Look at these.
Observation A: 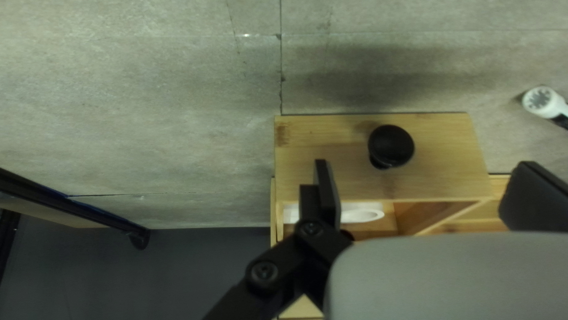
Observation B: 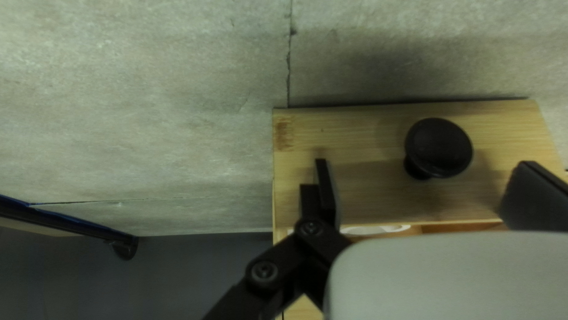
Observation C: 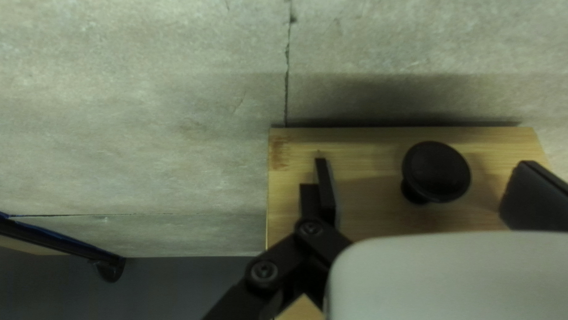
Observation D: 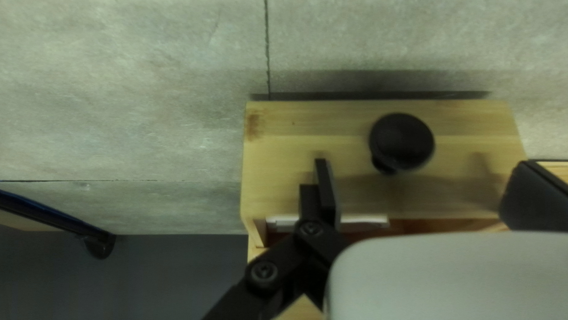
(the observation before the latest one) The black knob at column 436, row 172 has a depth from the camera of 15.3 centimeters.
